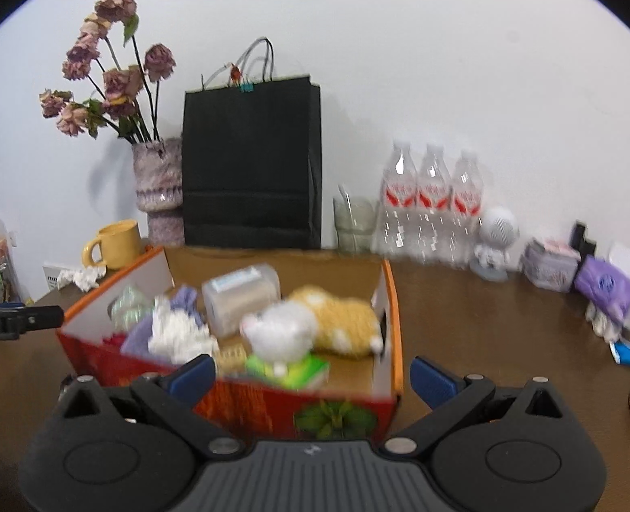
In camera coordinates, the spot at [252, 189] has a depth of 50.2 cm.
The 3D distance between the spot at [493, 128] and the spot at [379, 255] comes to 34.9 cm.
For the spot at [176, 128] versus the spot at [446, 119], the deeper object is the spot at [176, 128].
